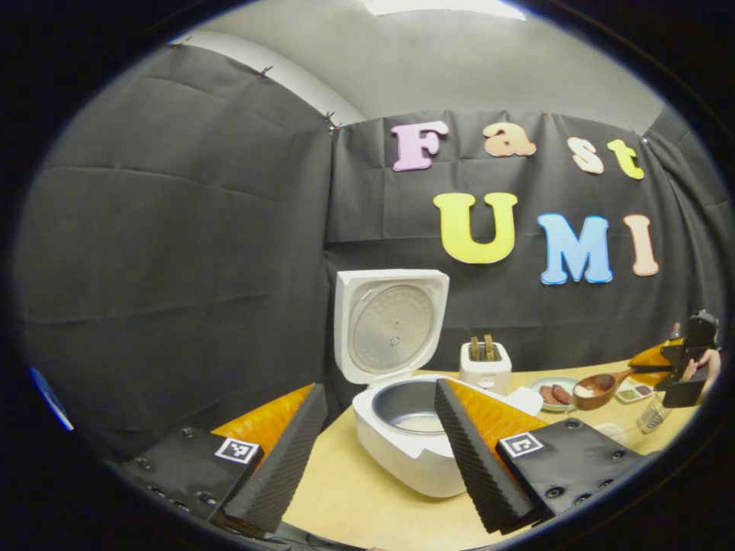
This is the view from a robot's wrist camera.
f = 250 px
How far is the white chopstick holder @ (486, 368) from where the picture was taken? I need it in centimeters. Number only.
50.7

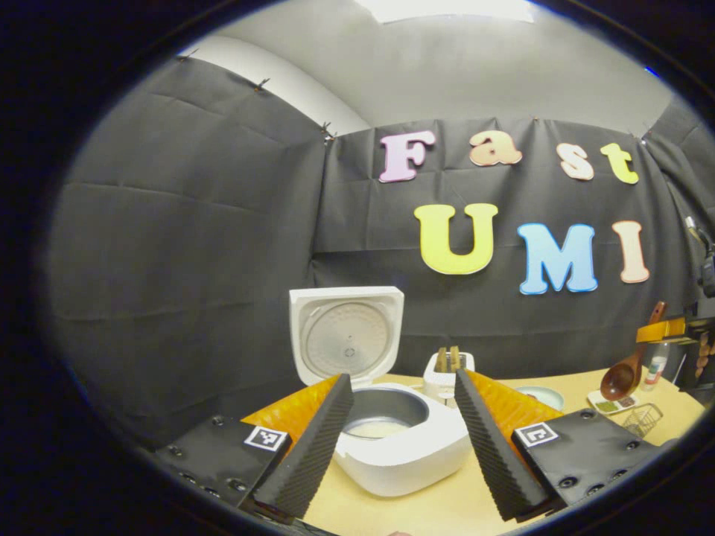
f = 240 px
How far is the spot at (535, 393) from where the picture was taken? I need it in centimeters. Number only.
50.4

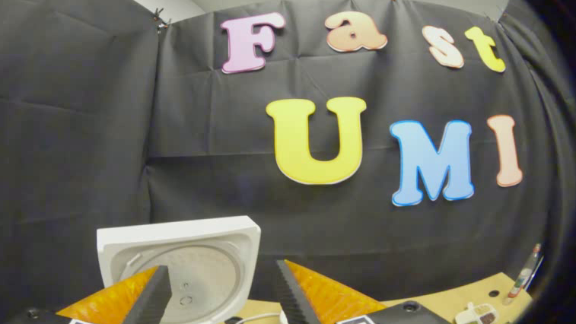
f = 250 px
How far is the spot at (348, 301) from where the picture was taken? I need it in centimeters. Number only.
9.7

